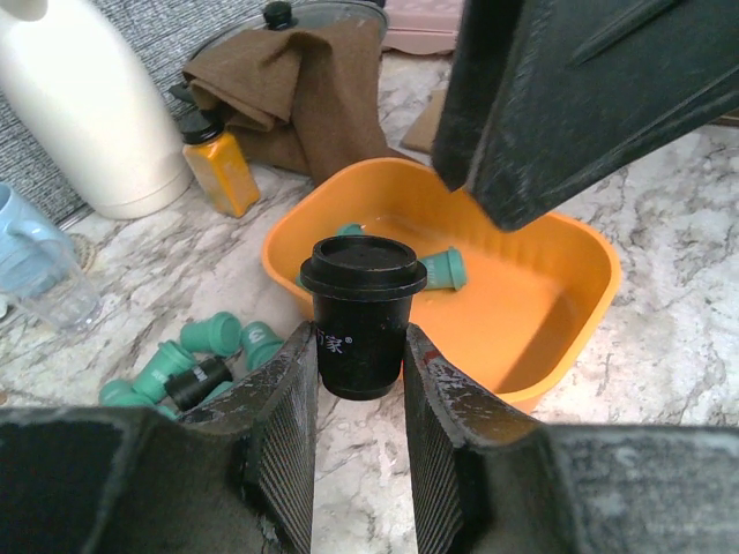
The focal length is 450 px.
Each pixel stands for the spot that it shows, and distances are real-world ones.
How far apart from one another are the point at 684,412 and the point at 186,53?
2.316ft

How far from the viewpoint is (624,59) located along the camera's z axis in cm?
8.8

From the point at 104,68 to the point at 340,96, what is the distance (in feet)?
0.754

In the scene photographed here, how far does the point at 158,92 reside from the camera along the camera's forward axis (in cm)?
49.2

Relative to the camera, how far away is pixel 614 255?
29.5cm

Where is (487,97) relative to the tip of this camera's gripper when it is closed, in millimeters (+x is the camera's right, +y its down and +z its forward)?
(48, -82, 8)

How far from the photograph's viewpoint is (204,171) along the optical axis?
45.1cm

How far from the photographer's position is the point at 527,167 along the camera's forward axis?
0.096 m

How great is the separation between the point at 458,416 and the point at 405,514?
23.5 centimetres

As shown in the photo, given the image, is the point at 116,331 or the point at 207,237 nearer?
the point at 116,331

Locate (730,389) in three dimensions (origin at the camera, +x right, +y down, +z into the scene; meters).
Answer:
(0.236, 0.073, 0.292)

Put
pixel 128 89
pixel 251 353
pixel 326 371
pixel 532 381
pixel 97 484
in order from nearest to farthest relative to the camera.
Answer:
pixel 97 484 → pixel 326 371 → pixel 532 381 → pixel 251 353 → pixel 128 89

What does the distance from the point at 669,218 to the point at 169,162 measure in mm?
508

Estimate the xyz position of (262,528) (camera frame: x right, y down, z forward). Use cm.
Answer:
(-1.6, 3.7, 6.7)

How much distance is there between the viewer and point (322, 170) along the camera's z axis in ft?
1.464

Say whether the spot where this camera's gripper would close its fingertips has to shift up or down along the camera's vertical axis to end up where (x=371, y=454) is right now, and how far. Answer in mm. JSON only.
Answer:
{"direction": "down", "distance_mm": 100}

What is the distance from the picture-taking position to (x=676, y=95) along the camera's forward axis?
0.294 ft

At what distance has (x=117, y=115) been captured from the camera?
44.8 centimetres

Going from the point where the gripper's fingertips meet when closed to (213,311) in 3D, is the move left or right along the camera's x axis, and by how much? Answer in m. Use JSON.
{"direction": "left", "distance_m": 0.136}

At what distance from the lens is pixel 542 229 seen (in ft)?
1.118

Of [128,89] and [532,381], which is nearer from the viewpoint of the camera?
[532,381]

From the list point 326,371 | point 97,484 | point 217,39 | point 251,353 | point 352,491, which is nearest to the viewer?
point 97,484

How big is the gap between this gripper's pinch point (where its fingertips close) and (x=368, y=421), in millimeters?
189

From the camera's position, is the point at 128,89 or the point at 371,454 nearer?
the point at 371,454

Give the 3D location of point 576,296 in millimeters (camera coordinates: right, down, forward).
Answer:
(158, 13, 343)

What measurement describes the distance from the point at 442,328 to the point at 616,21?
0.929 ft

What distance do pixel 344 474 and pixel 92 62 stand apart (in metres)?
0.429
